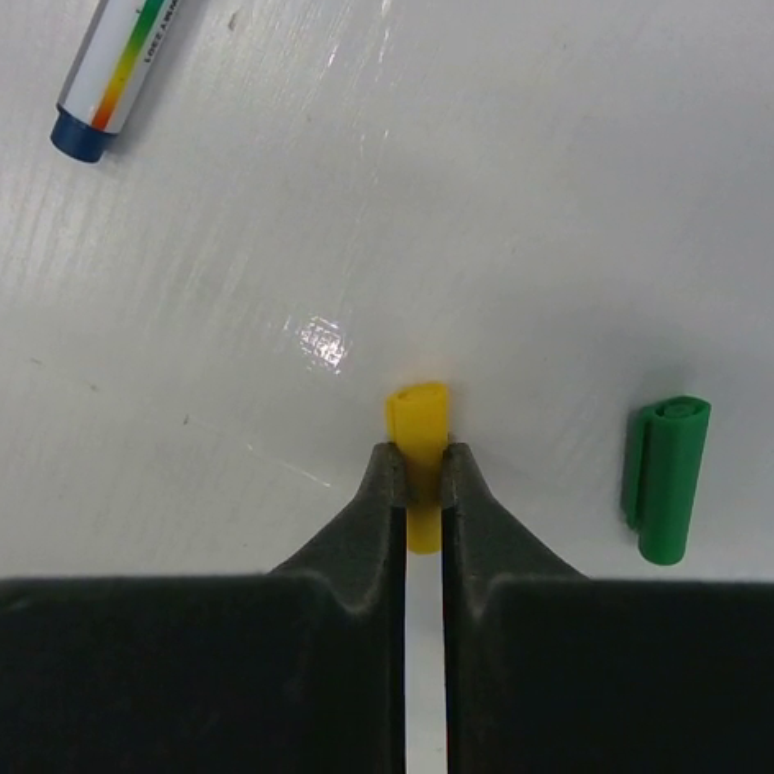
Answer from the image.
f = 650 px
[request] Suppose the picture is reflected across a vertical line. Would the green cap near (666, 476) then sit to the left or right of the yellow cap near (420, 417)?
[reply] Left
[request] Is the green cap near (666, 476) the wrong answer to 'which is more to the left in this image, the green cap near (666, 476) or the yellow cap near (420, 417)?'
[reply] Yes
